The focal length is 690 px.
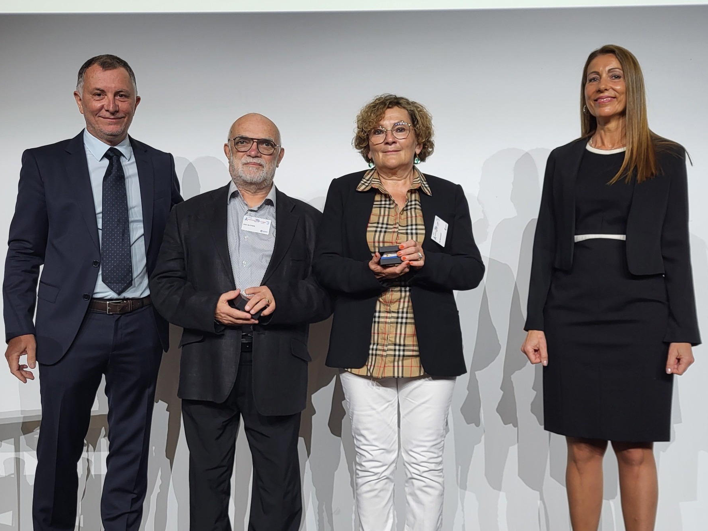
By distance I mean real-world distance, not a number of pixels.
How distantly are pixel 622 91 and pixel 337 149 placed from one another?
1.33 metres

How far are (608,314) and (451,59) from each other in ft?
4.83

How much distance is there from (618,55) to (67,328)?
6.46ft

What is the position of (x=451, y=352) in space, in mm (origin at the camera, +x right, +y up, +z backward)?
(314, -279, -2190)

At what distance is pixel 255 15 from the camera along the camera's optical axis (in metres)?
3.10

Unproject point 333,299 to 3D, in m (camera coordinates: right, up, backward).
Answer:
(-0.07, -0.12, -2.36)

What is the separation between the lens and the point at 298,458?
238cm

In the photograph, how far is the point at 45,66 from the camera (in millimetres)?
3164

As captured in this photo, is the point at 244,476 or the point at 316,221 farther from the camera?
the point at 244,476

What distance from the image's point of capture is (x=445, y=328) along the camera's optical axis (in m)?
2.20

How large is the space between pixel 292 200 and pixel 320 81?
881 mm

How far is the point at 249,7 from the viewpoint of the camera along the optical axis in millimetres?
2795

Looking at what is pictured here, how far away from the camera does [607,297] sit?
2.09m

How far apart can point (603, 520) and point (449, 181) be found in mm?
1630

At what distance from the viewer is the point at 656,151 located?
6.93 ft

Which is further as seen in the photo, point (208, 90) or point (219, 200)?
point (208, 90)

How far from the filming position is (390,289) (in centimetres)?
225

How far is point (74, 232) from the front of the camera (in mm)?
2328

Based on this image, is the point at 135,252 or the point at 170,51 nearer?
the point at 135,252

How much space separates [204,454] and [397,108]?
1.33 m

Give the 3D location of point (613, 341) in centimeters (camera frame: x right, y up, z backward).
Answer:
(80, -23, -210)
